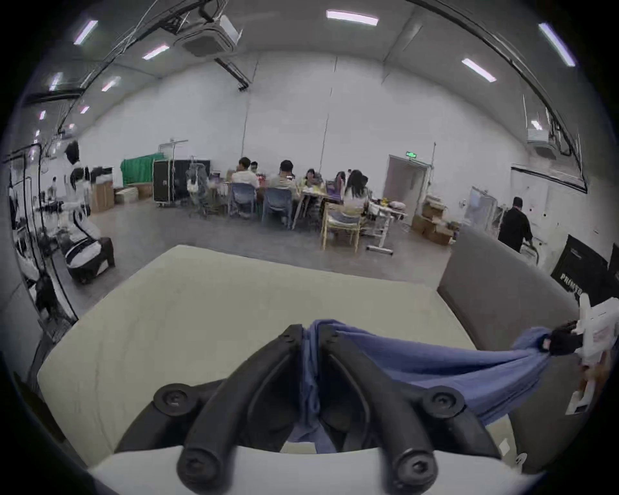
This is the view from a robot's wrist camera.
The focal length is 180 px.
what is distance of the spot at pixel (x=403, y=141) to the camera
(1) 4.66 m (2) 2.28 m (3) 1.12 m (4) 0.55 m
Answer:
1
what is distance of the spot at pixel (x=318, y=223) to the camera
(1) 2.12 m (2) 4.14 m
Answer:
2
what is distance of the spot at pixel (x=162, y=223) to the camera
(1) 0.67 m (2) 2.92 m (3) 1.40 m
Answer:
2
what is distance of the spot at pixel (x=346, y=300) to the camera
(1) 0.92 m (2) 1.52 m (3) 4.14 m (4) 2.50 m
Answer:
1
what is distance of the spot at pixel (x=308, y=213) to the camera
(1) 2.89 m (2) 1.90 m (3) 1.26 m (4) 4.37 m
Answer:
4
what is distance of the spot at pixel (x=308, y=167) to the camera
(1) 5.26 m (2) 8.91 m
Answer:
1
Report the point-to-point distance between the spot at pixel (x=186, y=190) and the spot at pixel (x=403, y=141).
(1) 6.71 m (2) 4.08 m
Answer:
1
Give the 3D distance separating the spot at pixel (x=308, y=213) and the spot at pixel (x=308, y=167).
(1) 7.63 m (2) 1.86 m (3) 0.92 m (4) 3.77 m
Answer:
2
